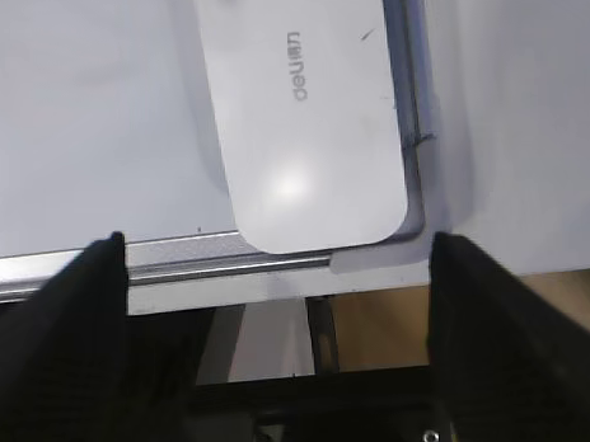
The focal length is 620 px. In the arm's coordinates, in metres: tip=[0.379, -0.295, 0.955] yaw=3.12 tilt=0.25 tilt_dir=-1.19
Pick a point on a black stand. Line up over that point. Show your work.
Black stand: at (315, 424)
Where the gripper would land: (296, 167)
Offset right in the image ≈ 0.008 m
Offset up in the image ≈ -0.122 m
Image right, in the arm's axes = (cos(yaw), sin(yaw)) = (cos(3.12), sin(3.12)) = (-1.000, 0.022)
Image up, in the arm's axes = (-sin(yaw), cos(yaw)) = (-0.022, -1.000)
Move = offset right × image right + offset up × image up = 0.008 × (-1.000, 0.022) + (-0.122) × (-0.022, -1.000) = (-0.005, 0.122) m
Target = tip + move = (0.379, -0.295) + (-0.005, 0.122) = (0.374, -0.173) m
Distance to move = √((-0.005)² + 0.122²) = 0.122 m
Lined up already (within 0.02 m)? 0.122 ≥ 0.02, so no
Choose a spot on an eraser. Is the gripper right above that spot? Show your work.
Eraser: at (296, 56)
Where the gripper would land: (296, 167)
Offset right in the image ≈ 0.000 m
Offset up in the image ≈ 0.038 m
Image right, in the arm's axes = (cos(yaw), sin(yaw)) = (cos(3.12), sin(3.12)) = (-1.000, 0.022)
Image up, in the arm's axes = (-sin(yaw), cos(yaw)) = (-0.022, -1.000)
Move = offset right × image right + offset up × image up = 0.000 × (-1.000, 0.022) + 0.038 × (-0.022, -1.000) = (-0.001, -0.038) m
Target = tip + move = (0.379, -0.295) + (-0.001, -0.038) = (0.378, -0.333) m
Distance to move = √((-0.001)² + (-0.038)²) = 0.038 m
Lined up (within 0.02 m)? 0.038 ≥ 0.02, so no
